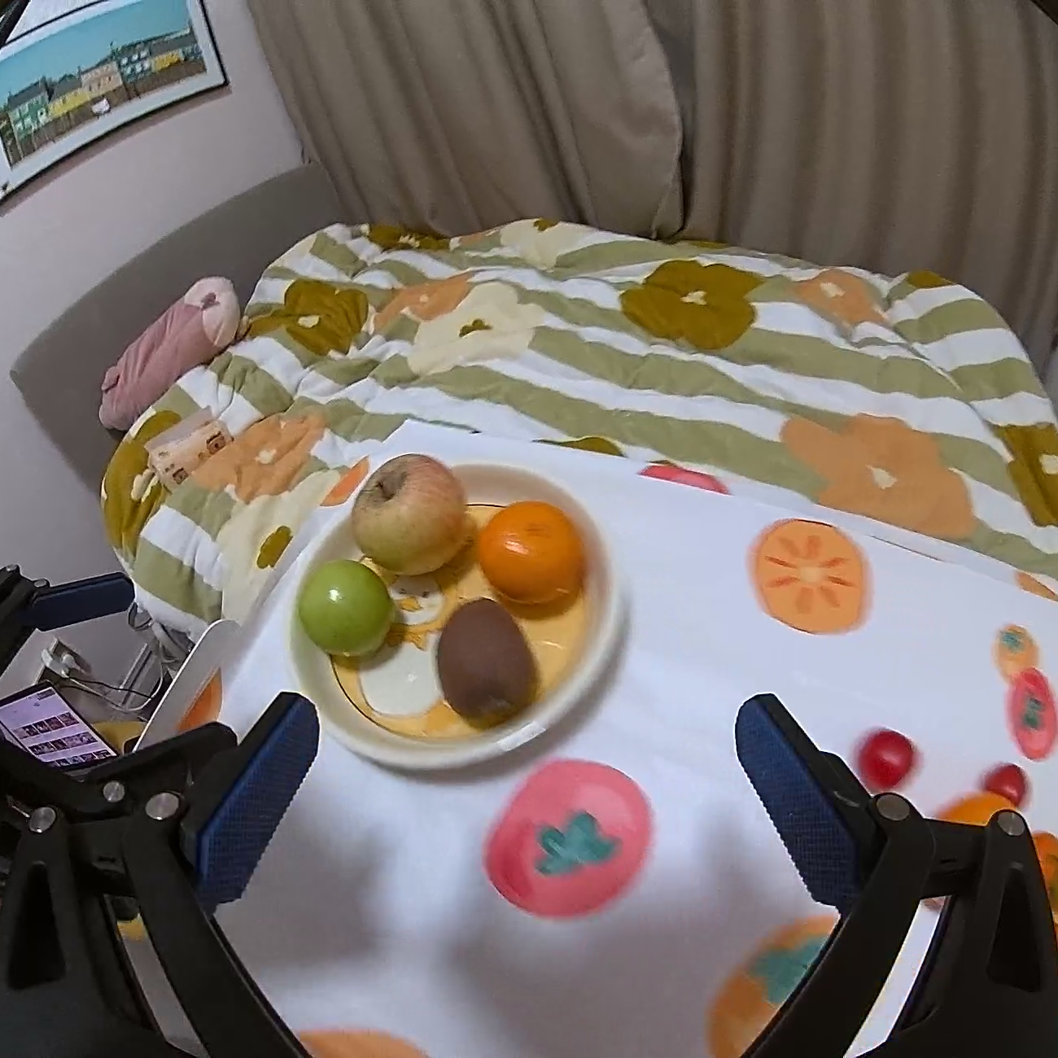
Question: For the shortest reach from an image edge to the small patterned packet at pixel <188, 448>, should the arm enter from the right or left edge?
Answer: Left.

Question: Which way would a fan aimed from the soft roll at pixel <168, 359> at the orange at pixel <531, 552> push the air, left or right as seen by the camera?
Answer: Right.

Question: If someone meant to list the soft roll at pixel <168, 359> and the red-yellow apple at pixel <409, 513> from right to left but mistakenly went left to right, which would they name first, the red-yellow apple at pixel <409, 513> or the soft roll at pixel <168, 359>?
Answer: The soft roll.

